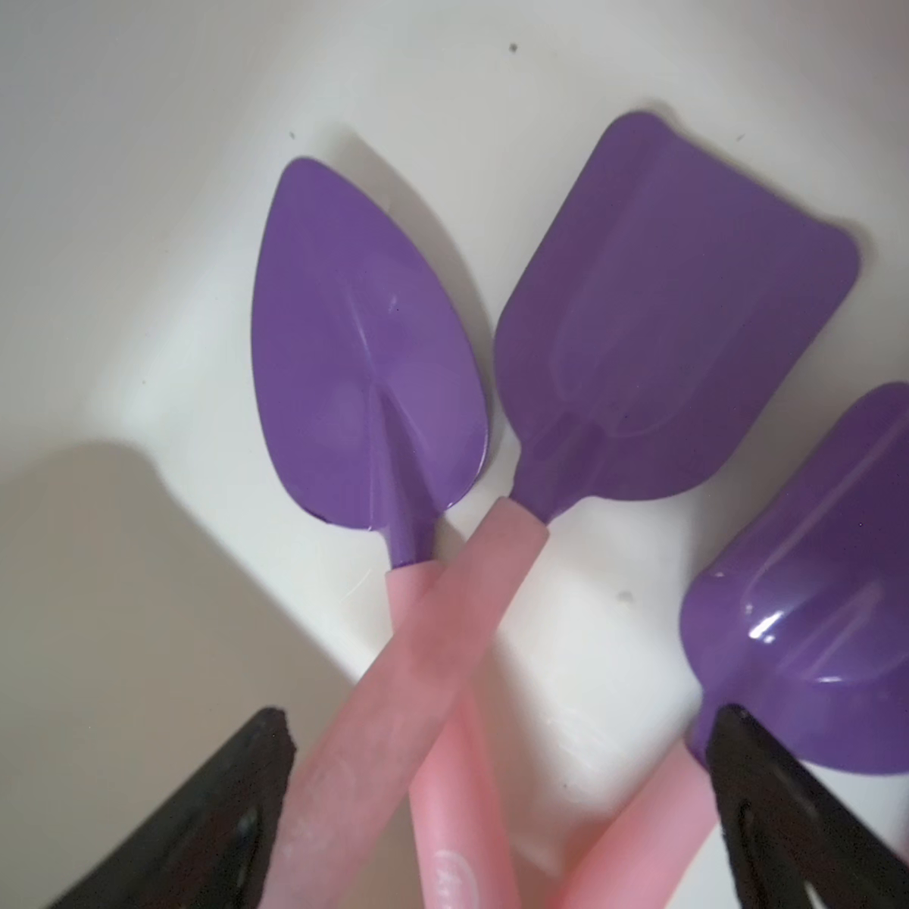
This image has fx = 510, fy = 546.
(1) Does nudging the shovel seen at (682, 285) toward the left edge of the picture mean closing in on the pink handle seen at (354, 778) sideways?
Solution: Yes.
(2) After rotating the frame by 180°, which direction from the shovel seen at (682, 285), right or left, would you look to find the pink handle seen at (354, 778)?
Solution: Right.
